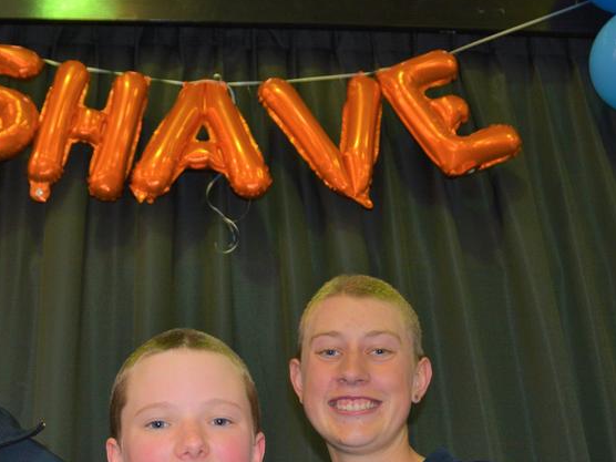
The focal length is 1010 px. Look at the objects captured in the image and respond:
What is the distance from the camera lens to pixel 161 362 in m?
1.54

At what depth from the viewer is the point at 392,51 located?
3.20m

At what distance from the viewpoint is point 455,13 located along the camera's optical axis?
3161mm

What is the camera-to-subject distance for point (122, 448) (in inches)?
59.5

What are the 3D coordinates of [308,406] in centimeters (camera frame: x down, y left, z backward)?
(33, 0, -191)

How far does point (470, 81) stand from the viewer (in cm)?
320

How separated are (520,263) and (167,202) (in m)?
1.00

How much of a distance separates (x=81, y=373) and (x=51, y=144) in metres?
0.61

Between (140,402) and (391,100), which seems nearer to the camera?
(140,402)

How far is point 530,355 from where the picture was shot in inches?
110

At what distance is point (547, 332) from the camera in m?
2.78

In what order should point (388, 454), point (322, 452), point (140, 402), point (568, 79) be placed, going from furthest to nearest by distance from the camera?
point (568, 79) → point (322, 452) → point (388, 454) → point (140, 402)

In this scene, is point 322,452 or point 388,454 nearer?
point 388,454

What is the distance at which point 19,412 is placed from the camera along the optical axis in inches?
99.8

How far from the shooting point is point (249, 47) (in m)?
3.15

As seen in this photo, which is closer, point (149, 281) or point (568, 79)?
point (149, 281)

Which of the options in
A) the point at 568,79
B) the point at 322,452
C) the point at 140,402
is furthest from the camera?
the point at 568,79

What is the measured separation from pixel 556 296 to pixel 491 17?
2.88 ft

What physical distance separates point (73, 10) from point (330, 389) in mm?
1621

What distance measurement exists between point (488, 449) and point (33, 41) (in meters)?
1.77

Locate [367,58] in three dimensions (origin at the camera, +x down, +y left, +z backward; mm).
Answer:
(-529, -178, -3194)

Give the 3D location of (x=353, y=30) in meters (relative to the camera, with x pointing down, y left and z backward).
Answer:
(-0.61, -0.14, -3.17)

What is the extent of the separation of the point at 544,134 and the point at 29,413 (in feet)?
5.67
